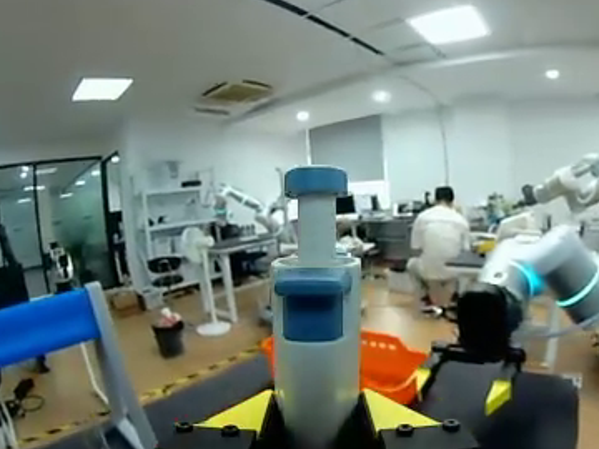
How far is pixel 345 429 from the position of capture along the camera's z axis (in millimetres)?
87

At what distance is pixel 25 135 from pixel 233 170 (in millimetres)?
3442

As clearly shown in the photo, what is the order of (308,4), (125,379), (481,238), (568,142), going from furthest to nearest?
(568,142)
(308,4)
(481,238)
(125,379)

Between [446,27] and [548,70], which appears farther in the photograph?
[548,70]

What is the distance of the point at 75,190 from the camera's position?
4968 mm

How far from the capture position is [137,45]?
2.569 metres

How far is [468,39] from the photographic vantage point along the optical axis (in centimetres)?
285.7

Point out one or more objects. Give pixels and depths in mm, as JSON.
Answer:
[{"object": "pipette", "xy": [315, 328], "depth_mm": 85}]

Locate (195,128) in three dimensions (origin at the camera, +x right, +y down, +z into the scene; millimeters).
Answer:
(-1612, -1509, 5210)

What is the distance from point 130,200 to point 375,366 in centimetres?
472.7

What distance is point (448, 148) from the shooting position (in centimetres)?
509.3

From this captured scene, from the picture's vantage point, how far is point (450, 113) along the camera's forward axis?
500.0 centimetres

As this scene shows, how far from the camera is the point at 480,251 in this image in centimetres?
173.7

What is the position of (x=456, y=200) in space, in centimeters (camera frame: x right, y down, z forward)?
(230.1, -39.4, 484.6)

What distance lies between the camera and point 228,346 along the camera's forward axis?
107.71 inches

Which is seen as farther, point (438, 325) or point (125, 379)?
point (438, 325)

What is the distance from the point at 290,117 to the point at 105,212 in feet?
11.394

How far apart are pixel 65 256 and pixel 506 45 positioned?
415.8cm
